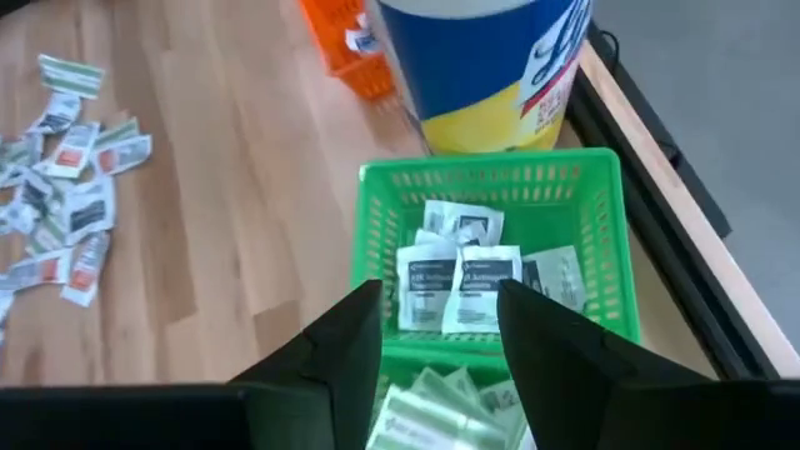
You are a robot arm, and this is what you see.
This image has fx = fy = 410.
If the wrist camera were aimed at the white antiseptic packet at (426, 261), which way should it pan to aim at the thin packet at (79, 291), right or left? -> left
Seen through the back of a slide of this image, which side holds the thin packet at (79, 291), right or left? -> right
